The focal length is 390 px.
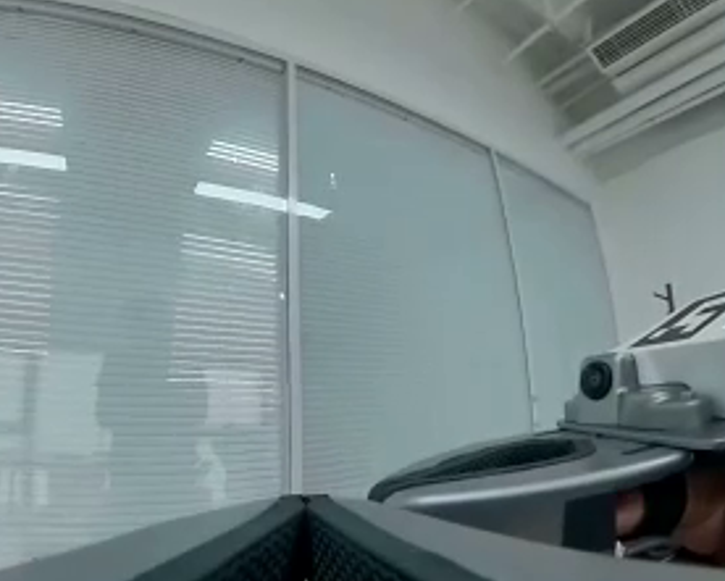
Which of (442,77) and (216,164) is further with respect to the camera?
(442,77)

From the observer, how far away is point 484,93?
2.06m

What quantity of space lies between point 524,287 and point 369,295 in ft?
2.90

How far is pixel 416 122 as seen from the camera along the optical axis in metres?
1.63

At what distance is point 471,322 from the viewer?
1.49 m

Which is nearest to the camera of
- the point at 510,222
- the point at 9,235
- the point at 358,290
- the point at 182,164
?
the point at 9,235

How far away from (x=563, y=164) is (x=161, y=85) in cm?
234.3

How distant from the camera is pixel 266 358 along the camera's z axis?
3.285 feet

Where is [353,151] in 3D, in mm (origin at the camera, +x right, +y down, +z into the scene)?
(-26, -493, 1367)

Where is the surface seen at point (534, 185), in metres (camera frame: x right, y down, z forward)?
(0.942, -0.569, 2.093)

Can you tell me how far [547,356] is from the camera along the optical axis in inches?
69.08

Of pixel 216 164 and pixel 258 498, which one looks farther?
pixel 216 164

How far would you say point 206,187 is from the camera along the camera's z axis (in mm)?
1018

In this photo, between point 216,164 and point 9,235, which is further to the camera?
point 216,164

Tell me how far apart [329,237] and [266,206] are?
0.707ft

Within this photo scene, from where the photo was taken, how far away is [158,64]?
3.359 feet

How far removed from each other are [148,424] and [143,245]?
437 millimetres

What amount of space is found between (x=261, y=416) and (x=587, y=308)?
191.1cm

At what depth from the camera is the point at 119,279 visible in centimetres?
83.3

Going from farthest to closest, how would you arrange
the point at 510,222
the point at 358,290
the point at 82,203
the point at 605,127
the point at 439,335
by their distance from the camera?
the point at 605,127 → the point at 510,222 → the point at 439,335 → the point at 358,290 → the point at 82,203

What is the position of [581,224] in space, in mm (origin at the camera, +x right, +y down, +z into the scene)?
(1367, -408, 2357)

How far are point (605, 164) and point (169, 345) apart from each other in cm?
306.2

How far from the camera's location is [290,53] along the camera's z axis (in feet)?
4.29
